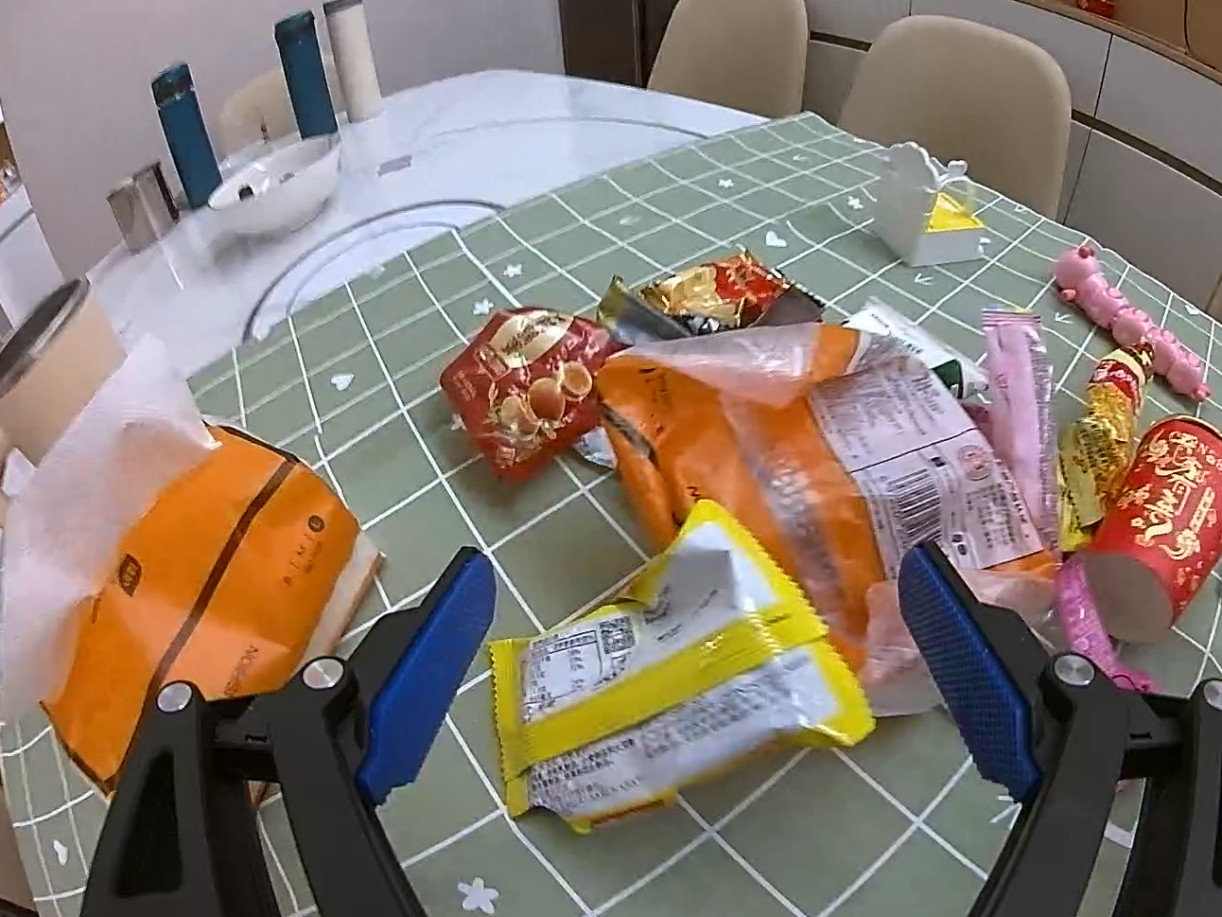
Q1. Is the orange-red wrapper at pixel <518, 387> over 3 centimetres wide?
1: Yes 2: No
A1. 1

Q2. Assuming the white bowl at pixel <282, 191> stays put, should the pink wrapper at pixel <1022, 434> be carried down or up in the picture to reach it?
1: up 2: down
A2. 1

Q3. Compared to the white bowl at pixel <282, 191>, is the orange-red wrapper at pixel <518, 387> down or up on screen?
1: down 2: up
A3. 1

Q4. Suppose the white bowl at pixel <282, 191> doesn't move. Would the orange-red wrapper at pixel <518, 387> have to travel farther from the camera or closer to the camera to reach it?
1: closer 2: farther
A4. 2

Q5. Imagine someone sliding the white bowl at pixel <282, 191> over to the orange-red wrapper at pixel <518, 387>. Right or left, in the image?
1: right 2: left
A5. 1

Q6. To bring the pink wrapper at pixel <1022, 434> to the orange-red wrapper at pixel <518, 387>, is the motion to the right or to the left in the image?
1: right 2: left
A6. 2

Q7. Which way does the pink wrapper at pixel <1022, 434> need to move relative to the camera to reach the white bowl at pixel <282, 191>, farther or closer?
1: farther 2: closer
A7. 1

